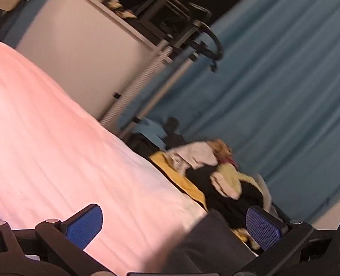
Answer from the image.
the bed at <15, 134> depth (from camera): 0.29 m
distance camera to pixel <201, 97>: 1.51 m
pixel <51, 54> depth from viewpoint: 1.44 m
